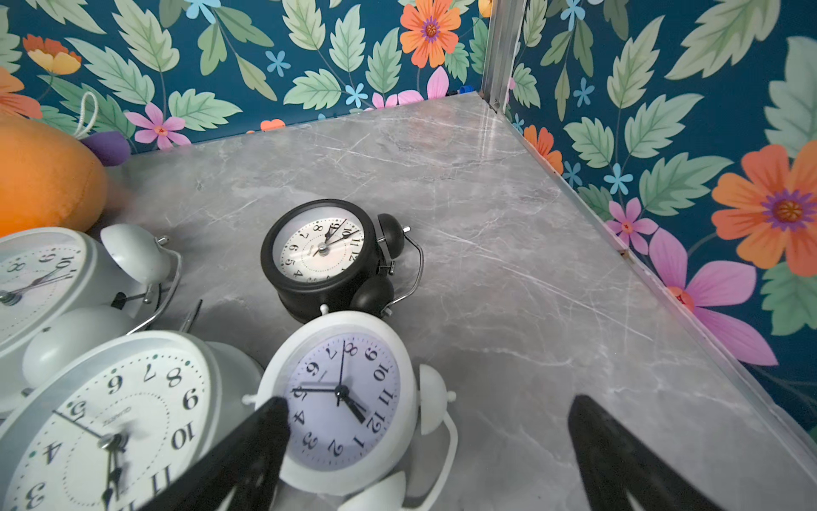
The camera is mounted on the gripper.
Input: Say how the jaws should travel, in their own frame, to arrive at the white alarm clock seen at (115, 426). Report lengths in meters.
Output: left by 0.150 meters, then down by 0.047 meters, then forward by 0.025 meters
